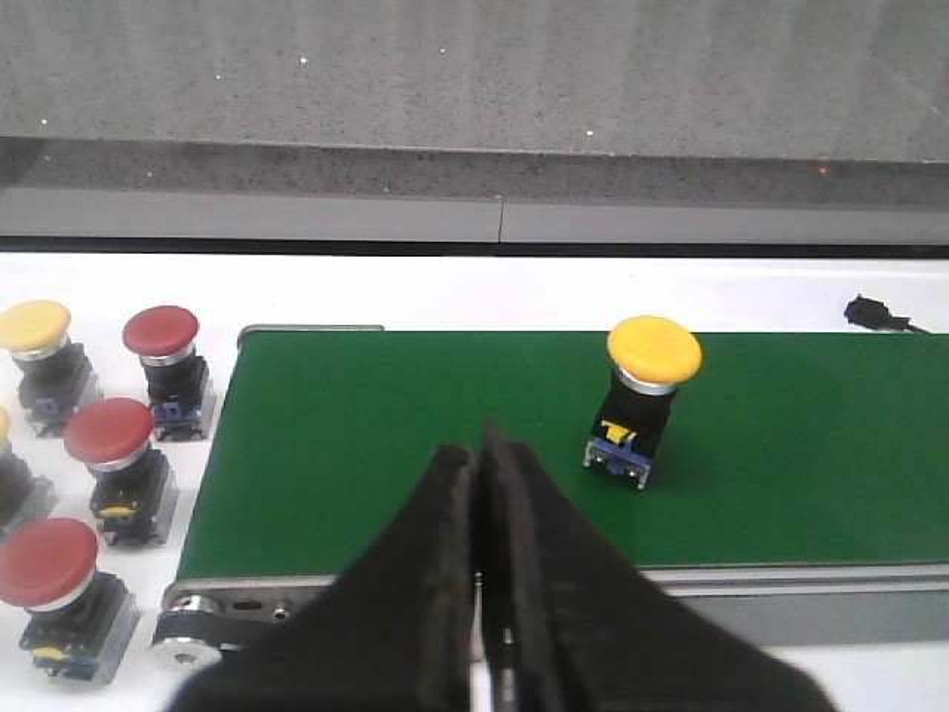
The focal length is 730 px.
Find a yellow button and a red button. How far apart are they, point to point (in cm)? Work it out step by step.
Yellow button: at (650, 347), depth ≈ 30.8 cm
Red button: at (48, 556), depth ≈ 29.4 cm
Difference across the image ≈ 25.9 cm
Depth difference = 30.8 − 29.4 = 1.4 cm
Straight-line distance = √(difference across the image² + depth difference²) = √(25.9² + 1.4²) = 25.9 cm
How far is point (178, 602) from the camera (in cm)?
28.8
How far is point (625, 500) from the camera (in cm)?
33.1
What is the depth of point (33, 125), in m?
0.509
